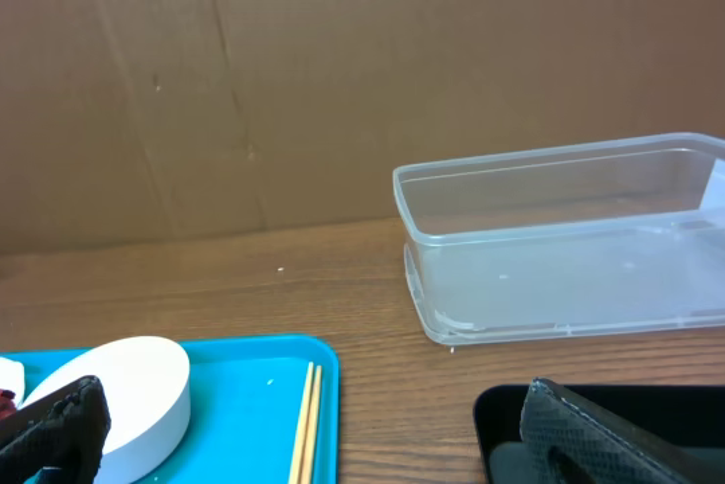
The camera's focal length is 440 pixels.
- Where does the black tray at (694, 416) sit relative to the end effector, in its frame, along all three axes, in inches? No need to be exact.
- Right by 9 in, down by 5 in, forward by 4 in.
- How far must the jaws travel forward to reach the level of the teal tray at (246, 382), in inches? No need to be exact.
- Approximately 8 in.
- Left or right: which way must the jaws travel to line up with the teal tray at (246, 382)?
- Left.
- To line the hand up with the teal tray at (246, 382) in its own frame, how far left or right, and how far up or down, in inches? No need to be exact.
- Left by 2 in, down by 7 in.
